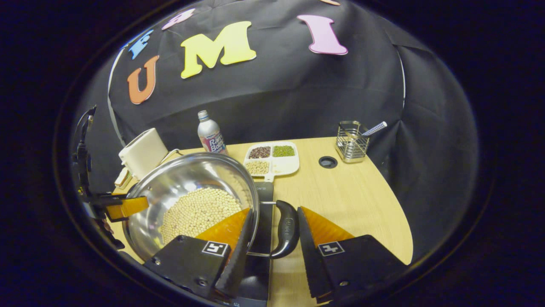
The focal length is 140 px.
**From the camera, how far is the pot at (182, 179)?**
24cm

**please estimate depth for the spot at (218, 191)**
23cm

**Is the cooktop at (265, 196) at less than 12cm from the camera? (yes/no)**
no

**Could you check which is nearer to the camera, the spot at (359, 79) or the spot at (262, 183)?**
the spot at (262, 183)

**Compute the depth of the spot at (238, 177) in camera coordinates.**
21cm

